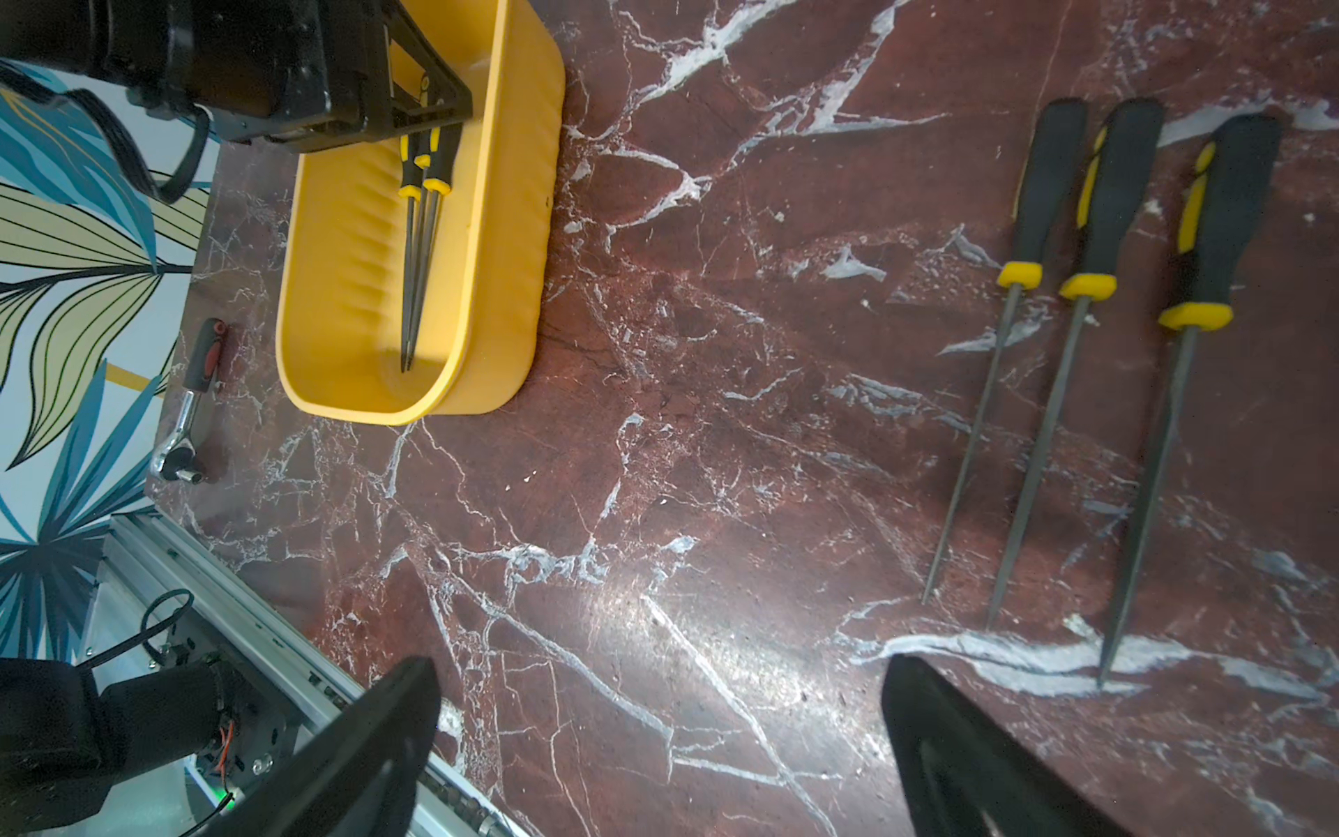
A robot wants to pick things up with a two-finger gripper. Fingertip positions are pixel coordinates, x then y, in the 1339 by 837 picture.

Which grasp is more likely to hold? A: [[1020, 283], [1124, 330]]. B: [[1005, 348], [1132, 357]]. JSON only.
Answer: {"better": "B", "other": "blocked"}

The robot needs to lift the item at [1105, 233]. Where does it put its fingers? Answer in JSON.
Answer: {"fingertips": [[1020, 352], [1108, 364]]}

